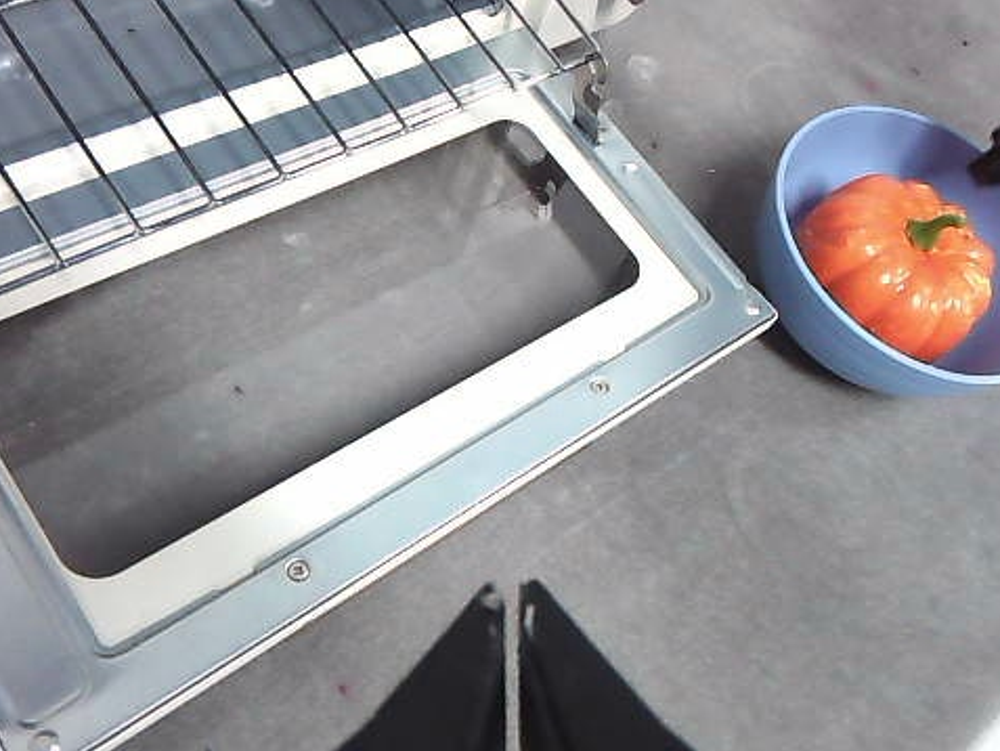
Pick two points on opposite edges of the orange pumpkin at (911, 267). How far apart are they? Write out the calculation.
True size ≈ 7.7 cm
Opposite edges: (836, 192), (971, 327)
Size in the image = √((971 - 836)² + (327 - 192)²) = 191 px
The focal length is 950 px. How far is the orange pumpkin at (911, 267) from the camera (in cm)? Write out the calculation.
Depth = focal length · true size / size in the image = 950 · 7.7 / 191 = 38.3 cm
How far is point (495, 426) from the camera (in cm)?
31.7
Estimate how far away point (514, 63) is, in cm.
41.1
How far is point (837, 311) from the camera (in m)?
0.362
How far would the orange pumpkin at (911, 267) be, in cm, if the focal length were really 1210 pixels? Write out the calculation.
Depth = focal length · true size / size in the image = 1210 · 7.7 / 191 = 48.8 cm
